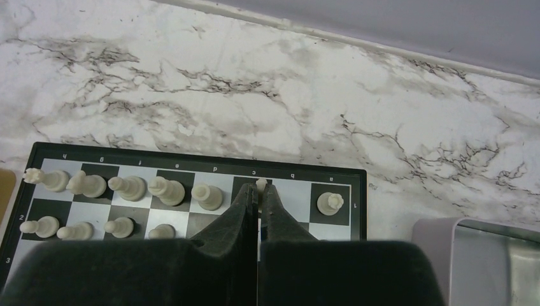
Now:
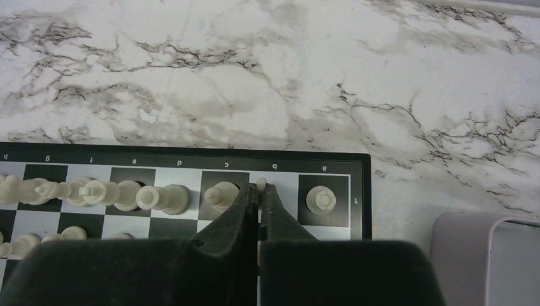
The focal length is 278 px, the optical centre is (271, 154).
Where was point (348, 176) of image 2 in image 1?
[349, 186]
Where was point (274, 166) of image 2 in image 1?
[292, 175]
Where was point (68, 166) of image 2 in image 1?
[119, 166]
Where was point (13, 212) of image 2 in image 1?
[69, 203]
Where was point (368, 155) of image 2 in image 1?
[364, 171]
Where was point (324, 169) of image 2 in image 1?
[331, 180]
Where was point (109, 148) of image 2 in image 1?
[155, 154]
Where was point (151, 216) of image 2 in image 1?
[189, 211]
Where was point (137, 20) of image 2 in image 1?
[179, 51]
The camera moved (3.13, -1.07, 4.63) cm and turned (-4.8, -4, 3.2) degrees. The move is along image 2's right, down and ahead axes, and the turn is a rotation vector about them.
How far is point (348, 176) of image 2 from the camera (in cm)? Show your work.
In image 1: (349, 186)
Lens distortion: small
Without the rotation = (349, 186) rotated by (4.8, 4, -3.2) degrees = (371, 158)
Disparity in x = 371 - 348 = 23 px
Pixels from centre = 371 - 271 = 100 px
Depth = (focal length * move right - pixels from centre * move ahead) / disparity = (278 * 3.13 - 100 * 4.63) / 23 = (870.14 - 463) / 23 = 407.14 / 23 = 17.7 cm
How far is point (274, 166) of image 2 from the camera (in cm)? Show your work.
In image 1: (292, 175)
Lens distortion: small
Without the rotation = (292, 175) rotated by (4.8, 4, -3.2) degrees = (312, 150)
Disparity in x = 312 - 274 = 38 px
Pixels from centre = 312 - 271 = 41 px
Depth = (focal length * move right - pixels from centre * move ahead) / disparity = (278 * 3.13 - 41 * 4.63) / 38 = (870.14 - 189.83) / 38 = 680.31 / 38 = 17.9 cm
